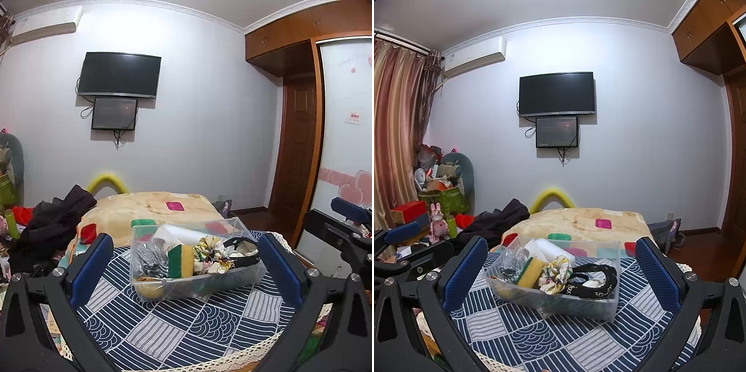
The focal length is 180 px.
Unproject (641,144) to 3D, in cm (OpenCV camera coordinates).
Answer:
(78.5, -40.5, 154.9)

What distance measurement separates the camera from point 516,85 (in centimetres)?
158.3

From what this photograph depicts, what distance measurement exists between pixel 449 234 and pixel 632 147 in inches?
67.20

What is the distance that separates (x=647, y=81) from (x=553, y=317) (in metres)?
1.947

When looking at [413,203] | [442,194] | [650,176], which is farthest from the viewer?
[650,176]

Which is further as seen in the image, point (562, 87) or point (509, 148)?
point (509, 148)

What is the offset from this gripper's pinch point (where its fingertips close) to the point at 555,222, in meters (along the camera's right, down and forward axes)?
(-0.024, 0.135, 0.709)

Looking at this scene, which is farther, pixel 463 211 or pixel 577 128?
pixel 463 211

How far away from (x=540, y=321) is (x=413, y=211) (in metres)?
1.196

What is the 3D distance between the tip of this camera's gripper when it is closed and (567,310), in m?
0.216

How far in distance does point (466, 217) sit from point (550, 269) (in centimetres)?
112.1

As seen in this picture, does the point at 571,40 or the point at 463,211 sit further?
the point at 463,211

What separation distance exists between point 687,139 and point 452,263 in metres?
2.036

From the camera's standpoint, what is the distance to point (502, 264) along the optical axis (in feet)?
1.069

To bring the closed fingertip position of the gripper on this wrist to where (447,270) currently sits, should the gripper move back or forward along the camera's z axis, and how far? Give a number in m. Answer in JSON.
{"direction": "back", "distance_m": 0.053}

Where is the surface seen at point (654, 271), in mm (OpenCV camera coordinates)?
(57, 52, 87)

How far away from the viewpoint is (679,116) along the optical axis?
4.671 feet

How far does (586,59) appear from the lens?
1441 mm

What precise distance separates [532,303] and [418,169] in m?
2.113

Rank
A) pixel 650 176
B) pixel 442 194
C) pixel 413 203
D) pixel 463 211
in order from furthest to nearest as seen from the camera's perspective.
pixel 463 211 → pixel 650 176 → pixel 442 194 → pixel 413 203

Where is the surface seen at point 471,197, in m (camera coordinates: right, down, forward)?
(-1.031, 0.127, 1.889)

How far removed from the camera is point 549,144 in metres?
1.600

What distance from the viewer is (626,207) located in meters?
1.697

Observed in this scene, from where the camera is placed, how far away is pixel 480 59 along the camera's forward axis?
1452mm

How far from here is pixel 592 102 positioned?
1477 millimetres

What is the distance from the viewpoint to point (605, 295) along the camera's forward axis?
0.736ft

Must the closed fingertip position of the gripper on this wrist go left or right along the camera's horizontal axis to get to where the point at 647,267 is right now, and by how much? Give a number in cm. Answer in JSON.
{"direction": "right", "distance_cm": 5.6}
